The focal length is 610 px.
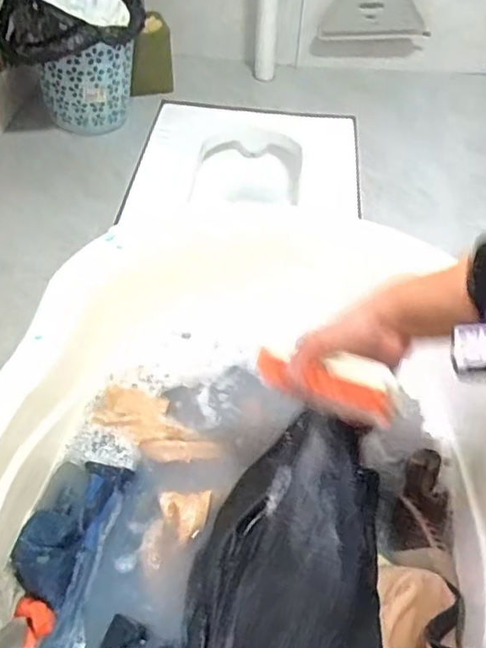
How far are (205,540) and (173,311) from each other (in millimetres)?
289

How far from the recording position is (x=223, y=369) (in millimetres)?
742

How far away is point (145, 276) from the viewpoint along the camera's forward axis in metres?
0.746

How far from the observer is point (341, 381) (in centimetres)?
51.7

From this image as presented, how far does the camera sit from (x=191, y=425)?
0.691m

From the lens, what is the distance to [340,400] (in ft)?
1.718

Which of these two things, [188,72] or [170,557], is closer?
[170,557]

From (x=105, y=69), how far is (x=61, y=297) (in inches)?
26.64

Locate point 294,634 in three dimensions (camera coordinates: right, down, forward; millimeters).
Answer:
(40, 244, 488)

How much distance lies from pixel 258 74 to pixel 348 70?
0.224 m

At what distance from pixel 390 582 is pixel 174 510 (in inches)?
8.47

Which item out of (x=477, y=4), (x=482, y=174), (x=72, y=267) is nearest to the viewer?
(x=72, y=267)

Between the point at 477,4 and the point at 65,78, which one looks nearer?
the point at 65,78

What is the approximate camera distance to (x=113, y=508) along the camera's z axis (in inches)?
24.21

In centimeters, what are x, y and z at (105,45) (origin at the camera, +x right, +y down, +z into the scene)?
(-25.3, -51.4, 112.0)

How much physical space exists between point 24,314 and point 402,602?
69.1 cm

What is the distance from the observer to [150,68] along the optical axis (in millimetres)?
1315

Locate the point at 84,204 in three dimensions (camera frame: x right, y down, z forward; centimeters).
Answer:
(-28.3, -21.3, 109.4)

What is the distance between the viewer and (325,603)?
0.506 m

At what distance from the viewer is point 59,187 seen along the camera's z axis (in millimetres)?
1088

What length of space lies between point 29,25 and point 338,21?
716 millimetres

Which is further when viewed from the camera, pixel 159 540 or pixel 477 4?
pixel 477 4

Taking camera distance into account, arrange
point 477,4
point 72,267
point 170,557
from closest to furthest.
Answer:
point 170,557 → point 72,267 → point 477,4
